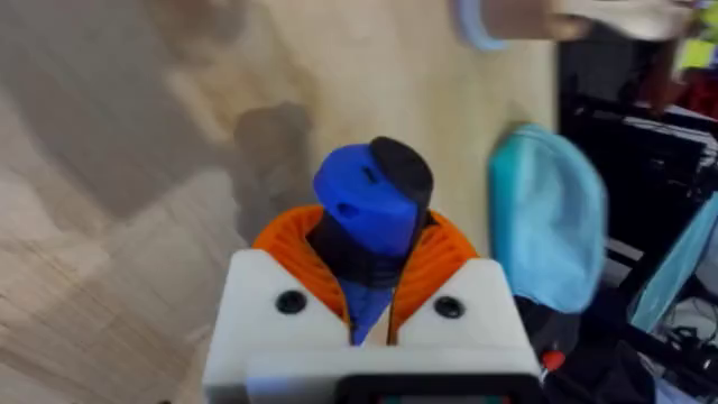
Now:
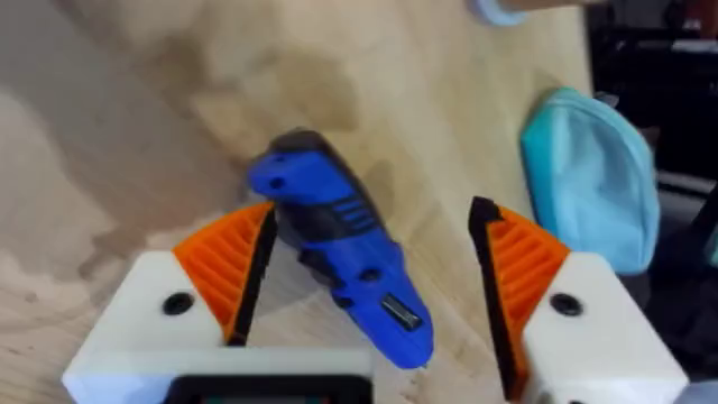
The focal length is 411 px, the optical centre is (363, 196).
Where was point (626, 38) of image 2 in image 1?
[585, 106]
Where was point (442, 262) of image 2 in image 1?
hidden
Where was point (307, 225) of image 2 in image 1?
moved
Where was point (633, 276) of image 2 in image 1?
[570, 316]
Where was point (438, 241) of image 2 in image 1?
hidden
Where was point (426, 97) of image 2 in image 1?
[410, 100]
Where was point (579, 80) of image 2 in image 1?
[547, 120]
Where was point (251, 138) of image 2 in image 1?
[235, 98]
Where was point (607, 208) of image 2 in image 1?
[557, 242]
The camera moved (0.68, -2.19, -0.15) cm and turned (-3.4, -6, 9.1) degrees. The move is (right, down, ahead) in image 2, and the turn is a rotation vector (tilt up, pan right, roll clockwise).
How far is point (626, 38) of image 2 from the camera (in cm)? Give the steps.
Same point in image 1: (585, 106)
Lens distortion: small
Without the rotation = (585, 106) rotated by (3.4, 6, -9.1) degrees = (628, 33)
Shift in y = 33 − 38 = -5 px, too small to triangulate
Estimated depth ≈ 198.3 cm
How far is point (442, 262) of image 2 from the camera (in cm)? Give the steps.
Same point in image 1: hidden, so can't triangulate
Estimated depth ≈ 34.7 cm
